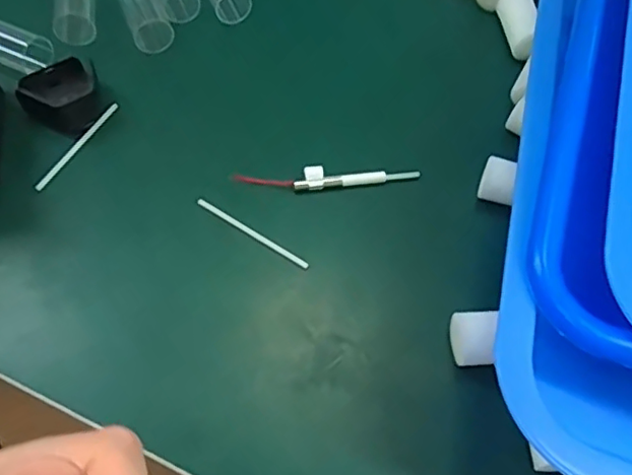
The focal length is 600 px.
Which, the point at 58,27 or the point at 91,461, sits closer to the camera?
the point at 91,461

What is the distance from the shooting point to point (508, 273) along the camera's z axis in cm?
20.3

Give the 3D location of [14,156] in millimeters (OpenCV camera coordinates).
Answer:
(-145, -39, 290)

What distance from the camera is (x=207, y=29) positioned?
346 millimetres

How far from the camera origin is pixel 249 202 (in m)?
0.284

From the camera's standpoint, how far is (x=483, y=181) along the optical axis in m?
0.285

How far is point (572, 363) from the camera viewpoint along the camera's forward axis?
0.221 metres

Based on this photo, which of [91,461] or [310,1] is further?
[310,1]

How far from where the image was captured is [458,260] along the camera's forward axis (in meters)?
0.278

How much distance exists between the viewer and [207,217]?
0.280 meters

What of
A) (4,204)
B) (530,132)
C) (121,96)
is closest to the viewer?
(530,132)

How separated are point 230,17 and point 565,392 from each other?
26.5 centimetres

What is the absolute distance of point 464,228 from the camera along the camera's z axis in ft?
0.926

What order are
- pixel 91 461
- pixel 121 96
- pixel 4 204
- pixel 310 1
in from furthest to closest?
pixel 310 1 > pixel 121 96 > pixel 4 204 > pixel 91 461

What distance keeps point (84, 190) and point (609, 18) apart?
249 mm

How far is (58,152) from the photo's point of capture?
0.944ft

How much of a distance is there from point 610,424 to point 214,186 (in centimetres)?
19.2

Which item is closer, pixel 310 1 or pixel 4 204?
pixel 4 204

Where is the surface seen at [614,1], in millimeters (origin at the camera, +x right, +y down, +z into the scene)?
(130, -103, 258)

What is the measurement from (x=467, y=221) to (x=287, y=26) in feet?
0.548

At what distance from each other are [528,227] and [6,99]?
26.7 cm

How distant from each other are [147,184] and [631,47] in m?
0.222

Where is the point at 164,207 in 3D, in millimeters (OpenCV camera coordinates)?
(-72, -14, 284)
